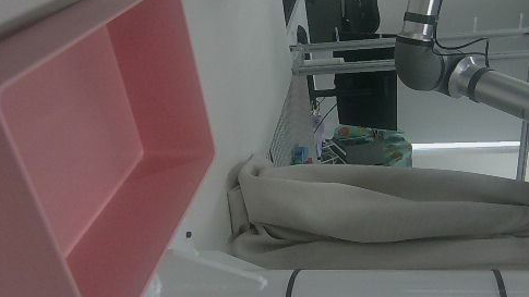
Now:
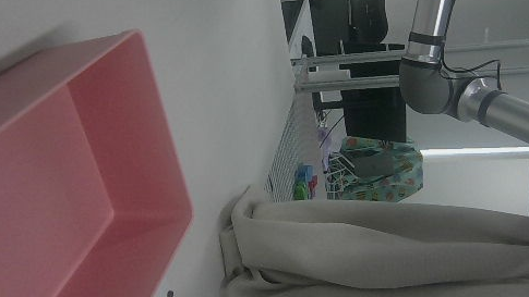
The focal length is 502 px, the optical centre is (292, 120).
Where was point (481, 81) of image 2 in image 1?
[470, 59]
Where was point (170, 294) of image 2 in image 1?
[189, 234]
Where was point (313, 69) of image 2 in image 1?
[308, 56]
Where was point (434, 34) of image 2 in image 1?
[428, 13]
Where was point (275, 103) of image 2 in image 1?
[275, 82]
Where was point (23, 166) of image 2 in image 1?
[75, 95]
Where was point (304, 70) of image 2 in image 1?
[300, 55]
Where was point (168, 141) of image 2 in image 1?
[196, 83]
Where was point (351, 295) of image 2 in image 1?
[350, 249]
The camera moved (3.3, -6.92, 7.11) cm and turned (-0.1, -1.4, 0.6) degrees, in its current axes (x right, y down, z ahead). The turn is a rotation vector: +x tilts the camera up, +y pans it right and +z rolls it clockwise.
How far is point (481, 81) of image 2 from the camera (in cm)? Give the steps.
In image 1: (470, 59)
Lens distortion: small
Corrected for the turn = (470, 59) rotated by (0.1, 1.4, -0.6) degrees = (483, 56)
Disparity in y = 56 - 81 = -25 px
Pixels from centre = 56 - 120 = -64 px
Depth = (focal length · move down - pixels from centre · move ahead) / disparity = (502 · (-6.92) - (-64) · 7.11) / (-25) = (-3473.84 - (-455.04)) / (-25) = -3018.8 / (-25) = 120.8 cm
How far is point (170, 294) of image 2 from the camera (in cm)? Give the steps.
In image 1: (189, 234)
Lens distortion: small
Corrected for the turn = (189, 234) rotated by (0.1, 1.4, -0.6) degrees = (203, 234)
Disparity in y = 234 - 294 = -60 px
Pixels from centre = 234 - 120 = 114 px
Depth = (focal length · move down - pixels from centre · move ahead) / disparity = (502 · (-6.92) - 114 · 7.11) / (-60) = (-3473.84 - 810.54) / (-60) = -4284.38 / (-60) = 71.4 cm
